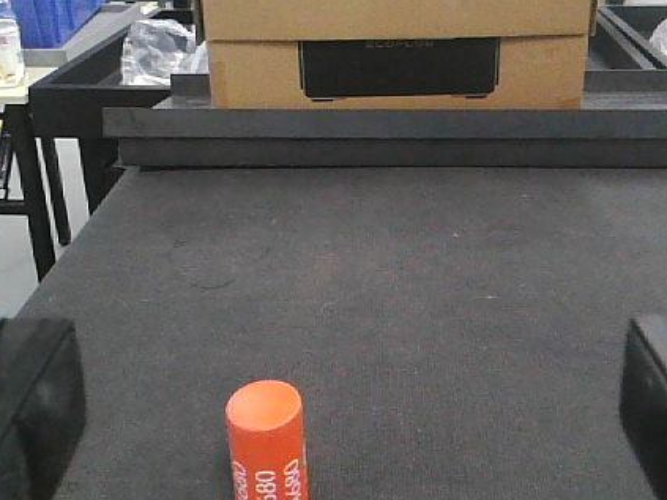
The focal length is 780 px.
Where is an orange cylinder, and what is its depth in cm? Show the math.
Pixel: (265, 407)
Edges: (231, 459), (305, 453)
Size in pixels = √((305 - 231)² + (459 - 453)²) = 74 px
Real size ≈ 4.3 cm
Distance from the camera = focal length · real size / size in pixels = 780 · 4.3 / 74 = 45.3 cm
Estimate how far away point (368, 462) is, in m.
0.518
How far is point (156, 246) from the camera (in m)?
0.800
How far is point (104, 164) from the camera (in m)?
1.470
